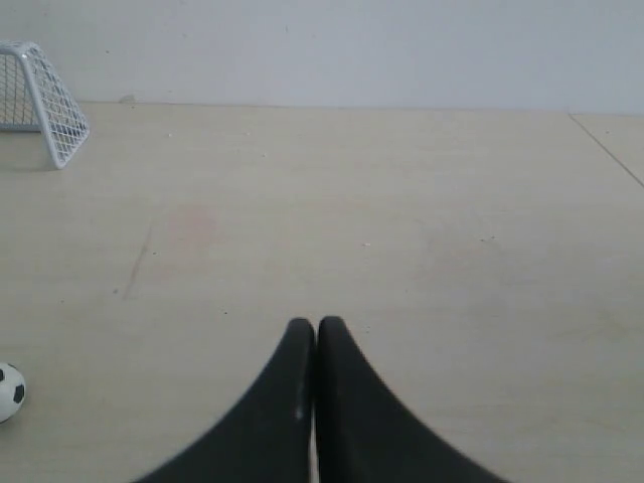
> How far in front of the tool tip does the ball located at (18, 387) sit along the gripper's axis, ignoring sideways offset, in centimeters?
14.0 cm
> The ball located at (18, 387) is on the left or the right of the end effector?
left
